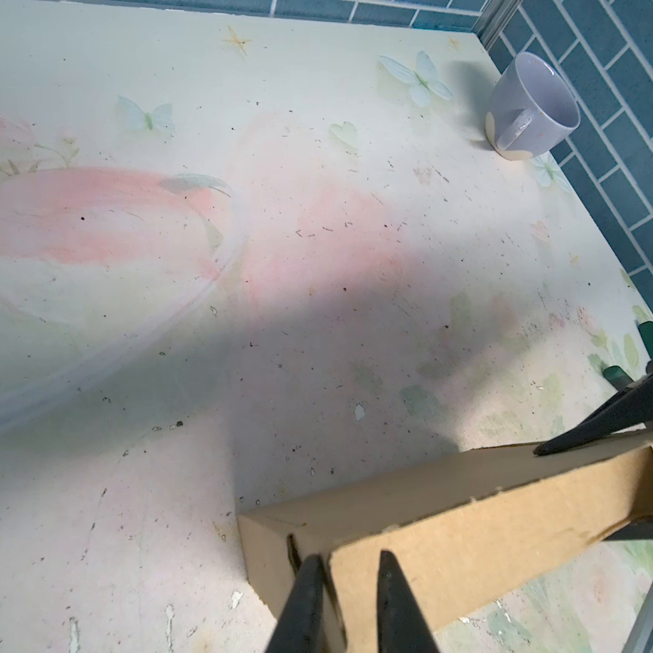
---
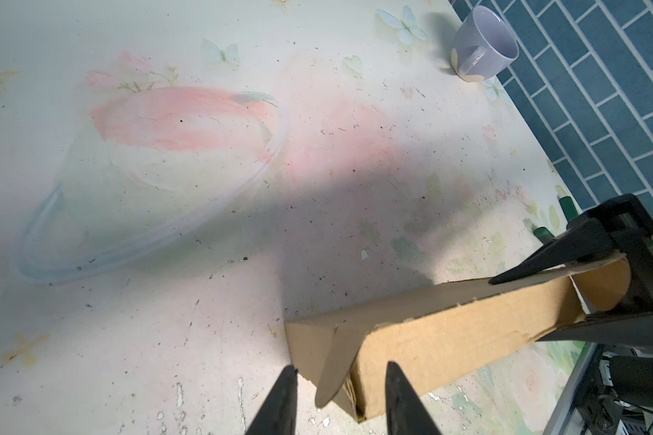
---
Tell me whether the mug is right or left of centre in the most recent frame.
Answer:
Right.
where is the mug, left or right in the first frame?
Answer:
Right.
